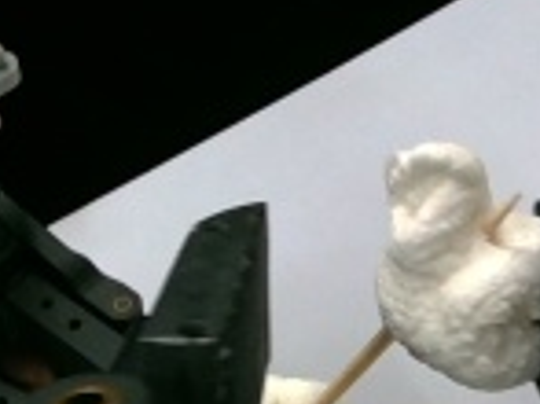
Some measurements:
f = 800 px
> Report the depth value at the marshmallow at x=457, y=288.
8.9 centimeters
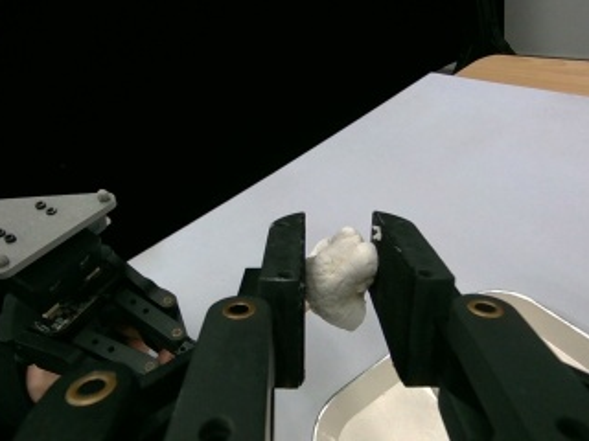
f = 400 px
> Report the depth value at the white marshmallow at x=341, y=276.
9.3 centimeters
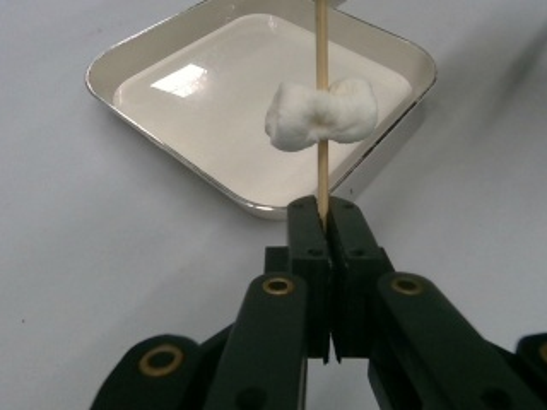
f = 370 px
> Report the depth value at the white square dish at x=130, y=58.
21.3 centimeters
